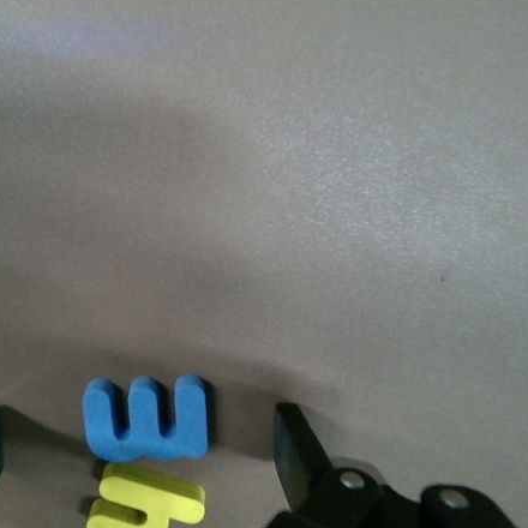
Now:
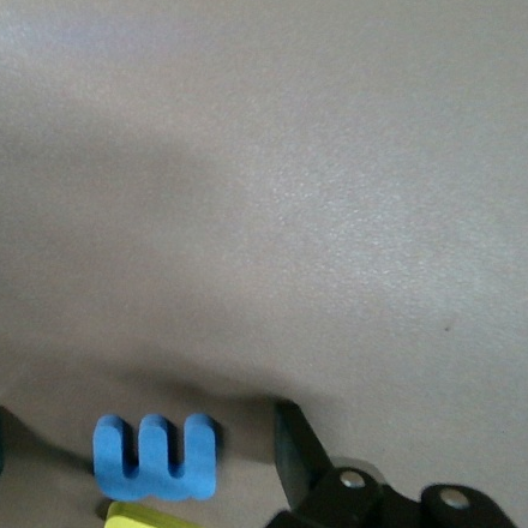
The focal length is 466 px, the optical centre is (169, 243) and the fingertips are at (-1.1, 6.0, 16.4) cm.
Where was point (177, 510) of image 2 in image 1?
[171, 470]
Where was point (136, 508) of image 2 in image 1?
[129, 468]
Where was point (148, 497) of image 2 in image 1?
[140, 457]
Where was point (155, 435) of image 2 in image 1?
[145, 396]
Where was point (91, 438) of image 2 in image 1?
[82, 406]
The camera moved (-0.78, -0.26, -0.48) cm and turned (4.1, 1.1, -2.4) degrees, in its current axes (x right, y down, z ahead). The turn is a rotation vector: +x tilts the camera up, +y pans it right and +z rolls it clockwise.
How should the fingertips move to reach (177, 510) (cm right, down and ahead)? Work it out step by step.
Match in image 1: (171, 470)
Lens distortion: small
Without the rotation = (171, 470) rotated by (-4.1, -1.1, 2.4) degrees = (151, 513)
Disparity in x = 151 - 177 = -26 px
Pixels from centre = 151 - 169 = -18 px
Depth = (focal length × move right - pixels from centre × move ahead) / disparity = (466 × (-0.78) - (-18) × (-0.48)) / (-26) = (-363.48 - 8.64) / (-26) = -372.12 / (-26) = 14.3 cm
Right of the camera = (x - centre x) × depth / focal length = (177 - 169) × 14.3 / 466 = 0.2 cm
Down from the camera = (y - centre y) × depth / focal length = (510 - 243) × 14.3 / 466 = 8.2 cm
Offset = (right, down, depth) - fingertips = (0.2, 8.2, 14.3) - (-1.1, 6.0, 16.4) = (1.3, 2.2, -2.1) cm
Would closing now pinch that exact spot? no
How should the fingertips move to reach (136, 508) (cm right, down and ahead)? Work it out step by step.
Match in image 1: (129, 468)
Lens distortion: small
Without the rotation = (129, 468) rotated by (-4.1, -1.1, 2.4) degrees = (108, 509)
Disparity in x = 108 - 136 = -28 px
Pixels from centre = 108 - 169 = -61 px
Depth = (focal length × move right - pixels from centre × move ahead) / disparity = (466 × (-0.78) - (-61) × (-0.48)) / (-28) = (-363.48 - 29.28) / (-28) = -392.76 / (-28) = 14.0 cm
Right of the camera = (x - centre x) × depth / focal length = (136 - 169) × 14.0 / 466 = -1.0 cm
Down from the camera = (y - centre y) × depth / focal length = (508 - 243) × 14.0 / 466 = 8.0 cm
Offset = (right, down, depth) - fingertips = (-1.0, 8.0, 14.0) - (-1.1, 6.0, 16.4) = (0.1, 2.0, -2.4) cm
Would closing now pinch that exact spot? maybe
